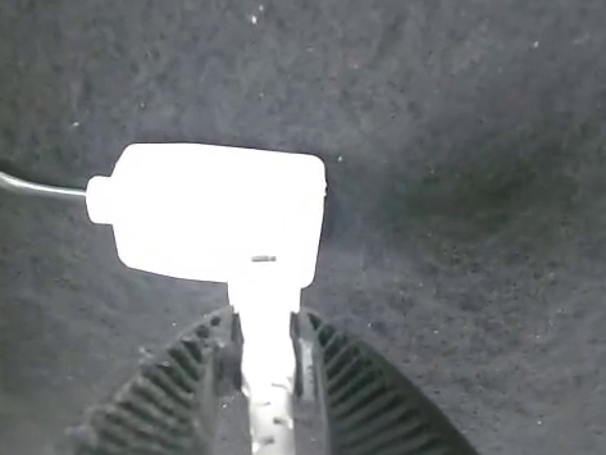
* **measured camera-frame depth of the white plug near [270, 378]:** 12.2 centimeters
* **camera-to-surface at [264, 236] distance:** 12.9 centimeters
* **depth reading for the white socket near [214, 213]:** 12.8 centimeters
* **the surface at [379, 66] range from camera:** 12.5 centimeters
